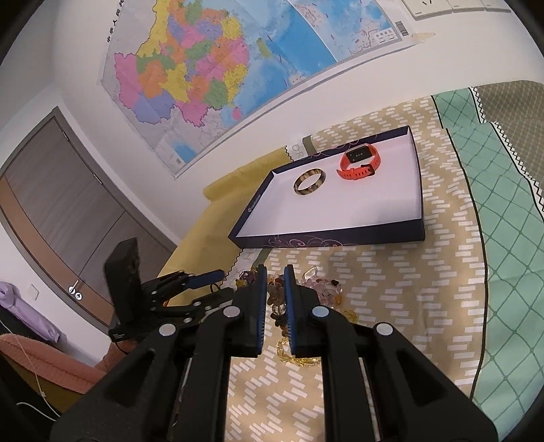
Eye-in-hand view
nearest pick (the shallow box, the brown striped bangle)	the shallow box
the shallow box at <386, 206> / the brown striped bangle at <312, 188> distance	13.9 cm
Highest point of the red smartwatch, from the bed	2.5 cm
